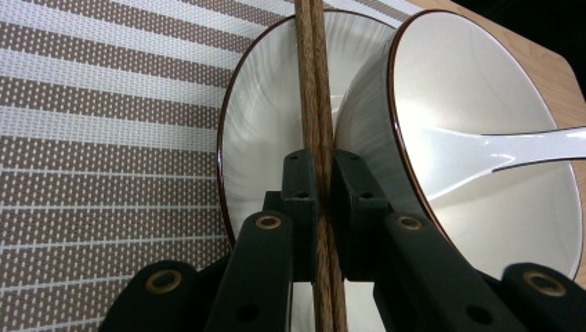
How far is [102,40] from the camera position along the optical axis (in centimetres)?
12.7

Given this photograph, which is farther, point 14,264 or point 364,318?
point 364,318

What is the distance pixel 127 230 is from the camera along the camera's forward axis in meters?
0.112

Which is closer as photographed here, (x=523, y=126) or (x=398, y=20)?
(x=523, y=126)

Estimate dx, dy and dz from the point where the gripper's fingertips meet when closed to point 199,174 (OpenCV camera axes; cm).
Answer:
(-5.0, -0.4, 1.7)

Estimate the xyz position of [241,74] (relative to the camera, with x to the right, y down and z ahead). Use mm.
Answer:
(-20, -36, 117)

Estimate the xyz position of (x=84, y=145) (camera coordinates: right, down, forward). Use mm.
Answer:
(-79, -8, 113)

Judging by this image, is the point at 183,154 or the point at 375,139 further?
the point at 183,154

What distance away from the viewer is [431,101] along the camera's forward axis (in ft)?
0.492

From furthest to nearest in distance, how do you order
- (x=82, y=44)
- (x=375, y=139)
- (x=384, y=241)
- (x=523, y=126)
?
(x=523, y=126), (x=82, y=44), (x=375, y=139), (x=384, y=241)

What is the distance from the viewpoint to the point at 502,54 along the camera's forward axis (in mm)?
139

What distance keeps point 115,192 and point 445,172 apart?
14.3 cm

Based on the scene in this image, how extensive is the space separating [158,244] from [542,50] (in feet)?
1.582

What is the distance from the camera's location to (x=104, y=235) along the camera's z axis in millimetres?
108

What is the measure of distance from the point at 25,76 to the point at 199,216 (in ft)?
0.270

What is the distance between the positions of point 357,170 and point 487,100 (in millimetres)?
106

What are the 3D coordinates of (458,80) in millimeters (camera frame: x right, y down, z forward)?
(80, -42, 145)

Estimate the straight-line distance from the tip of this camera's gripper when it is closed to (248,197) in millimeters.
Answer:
30

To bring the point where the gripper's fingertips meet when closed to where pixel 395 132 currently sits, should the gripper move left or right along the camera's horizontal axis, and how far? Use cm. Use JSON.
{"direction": "right", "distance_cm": 2.0}

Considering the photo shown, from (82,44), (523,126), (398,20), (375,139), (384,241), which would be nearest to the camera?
(384,241)

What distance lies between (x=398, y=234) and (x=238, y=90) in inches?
3.18

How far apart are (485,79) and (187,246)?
0.157m

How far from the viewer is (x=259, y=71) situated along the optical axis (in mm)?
130

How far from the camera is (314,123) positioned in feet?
0.349

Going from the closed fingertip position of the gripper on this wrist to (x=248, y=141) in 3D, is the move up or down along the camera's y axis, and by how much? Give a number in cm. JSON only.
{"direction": "up", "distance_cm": 1.8}

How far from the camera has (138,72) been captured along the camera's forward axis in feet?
0.428

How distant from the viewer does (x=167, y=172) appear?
4.91 inches
